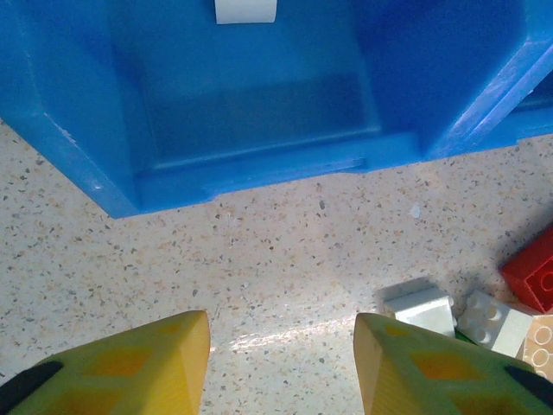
(1) So how far away from us is the spot at <492, 121> in this picture, in meters? Leave out the unit.
Solution: 0.136
(2) The translucent blue plastic tray located at <259, 164> is how far from the camera, in meters? Leave out the unit.
Solution: 0.147
(3) Camera-to-spot at <206, 57> range, in meters? Leave out the unit.
Solution: 0.185
(4) Guess how far the spot at <403, 150> is from the lens. Answer in meters. Leave out the unit.
Solution: 0.154
